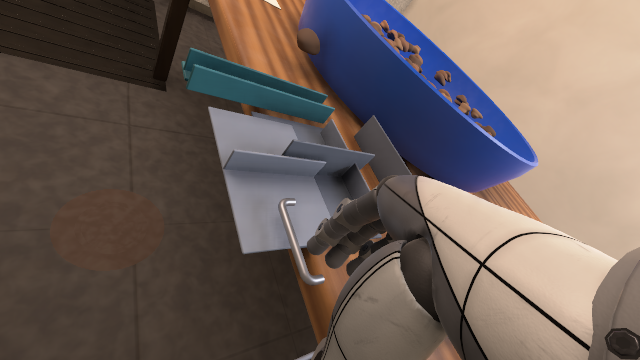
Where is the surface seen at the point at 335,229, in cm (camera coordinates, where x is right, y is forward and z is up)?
(1.0, 18.8, -3.3)

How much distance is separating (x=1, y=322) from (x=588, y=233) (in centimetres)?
232.6

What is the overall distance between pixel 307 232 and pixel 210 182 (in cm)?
97.1

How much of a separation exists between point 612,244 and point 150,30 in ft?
8.849

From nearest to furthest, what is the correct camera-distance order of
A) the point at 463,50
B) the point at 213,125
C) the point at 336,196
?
the point at 213,125 < the point at 336,196 < the point at 463,50

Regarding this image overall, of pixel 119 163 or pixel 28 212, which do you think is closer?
pixel 28 212

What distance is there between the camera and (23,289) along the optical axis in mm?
668

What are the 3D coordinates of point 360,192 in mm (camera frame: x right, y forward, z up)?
(54, 373, -17)

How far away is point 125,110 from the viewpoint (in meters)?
1.136

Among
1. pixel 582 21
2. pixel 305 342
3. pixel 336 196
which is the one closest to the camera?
pixel 336 196

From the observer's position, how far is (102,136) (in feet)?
3.323

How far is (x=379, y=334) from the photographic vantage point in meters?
0.079

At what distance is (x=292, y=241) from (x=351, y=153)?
0.157m

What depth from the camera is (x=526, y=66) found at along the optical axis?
1758 mm

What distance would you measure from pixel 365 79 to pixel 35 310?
91.1 centimetres

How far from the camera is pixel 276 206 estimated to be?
29.3cm

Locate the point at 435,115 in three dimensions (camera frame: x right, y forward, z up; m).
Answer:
(0.198, 0.479, 0.111)

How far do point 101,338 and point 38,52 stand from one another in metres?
1.088

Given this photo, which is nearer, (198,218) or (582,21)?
(198,218)

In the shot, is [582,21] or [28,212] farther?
[582,21]

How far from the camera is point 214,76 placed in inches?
13.02

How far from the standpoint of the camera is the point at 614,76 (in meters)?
1.463

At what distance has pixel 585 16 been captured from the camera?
156.2cm
